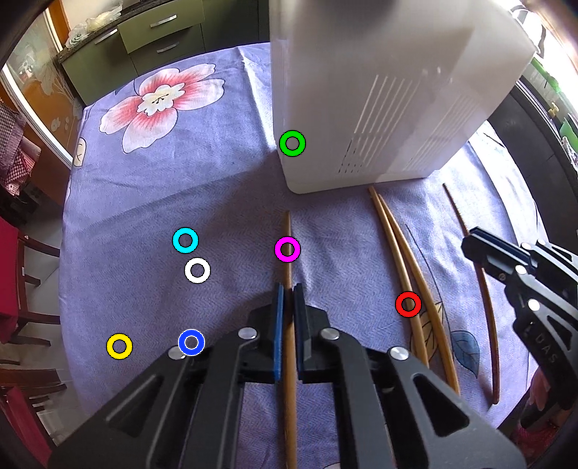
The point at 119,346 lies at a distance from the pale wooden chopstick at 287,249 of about 13.9 centimeters.
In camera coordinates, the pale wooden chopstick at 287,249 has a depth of 13.6 centimeters.
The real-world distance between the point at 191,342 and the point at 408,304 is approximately 13.9 centimeters.
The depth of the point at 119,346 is 10.8 centimeters.
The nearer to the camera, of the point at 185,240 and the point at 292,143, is the point at 292,143.
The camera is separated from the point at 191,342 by 11.5 centimeters.
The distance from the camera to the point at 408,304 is 12.5 centimeters.
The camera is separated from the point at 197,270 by 13.0 centimeters.
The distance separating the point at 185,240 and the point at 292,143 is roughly 9.1 centimeters.
